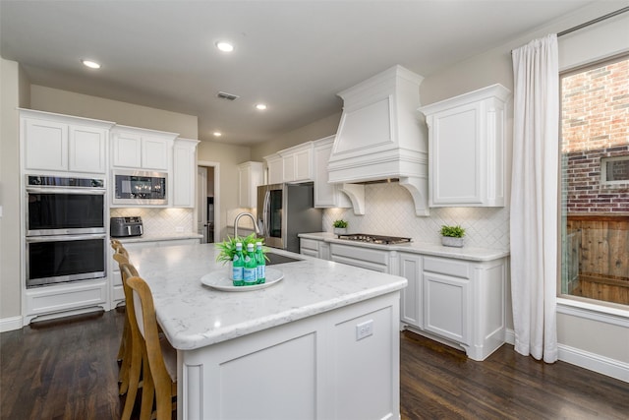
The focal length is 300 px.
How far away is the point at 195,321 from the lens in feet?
3.66

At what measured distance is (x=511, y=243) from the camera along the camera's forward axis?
274cm

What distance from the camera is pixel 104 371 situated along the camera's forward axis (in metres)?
2.38

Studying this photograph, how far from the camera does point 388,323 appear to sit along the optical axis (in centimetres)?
166

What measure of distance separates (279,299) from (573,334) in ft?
8.64

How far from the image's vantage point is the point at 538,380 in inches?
88.4

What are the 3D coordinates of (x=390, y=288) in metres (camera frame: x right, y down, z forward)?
(0.41, 0.42, 1.60)

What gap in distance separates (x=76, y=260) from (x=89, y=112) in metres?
2.03

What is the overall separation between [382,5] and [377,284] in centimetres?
213

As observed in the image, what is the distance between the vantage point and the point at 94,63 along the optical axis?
3240 millimetres

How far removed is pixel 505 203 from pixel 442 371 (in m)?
1.65

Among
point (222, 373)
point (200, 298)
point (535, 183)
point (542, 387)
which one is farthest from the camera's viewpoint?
point (535, 183)

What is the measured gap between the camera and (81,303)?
144 inches

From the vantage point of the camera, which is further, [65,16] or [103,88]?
[103,88]

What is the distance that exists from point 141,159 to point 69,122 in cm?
87

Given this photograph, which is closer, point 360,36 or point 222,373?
point 222,373

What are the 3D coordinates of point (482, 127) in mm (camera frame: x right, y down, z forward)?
(1547, -762, 2775)

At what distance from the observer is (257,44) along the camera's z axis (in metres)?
2.88

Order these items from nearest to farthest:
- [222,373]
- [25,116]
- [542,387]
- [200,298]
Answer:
[222,373], [200,298], [542,387], [25,116]

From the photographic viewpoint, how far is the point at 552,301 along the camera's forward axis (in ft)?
8.20

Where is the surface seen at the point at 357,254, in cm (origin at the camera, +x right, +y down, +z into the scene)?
(51, 52, 356)

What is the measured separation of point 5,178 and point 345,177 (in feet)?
12.5

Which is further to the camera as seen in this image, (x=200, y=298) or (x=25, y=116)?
(x=25, y=116)
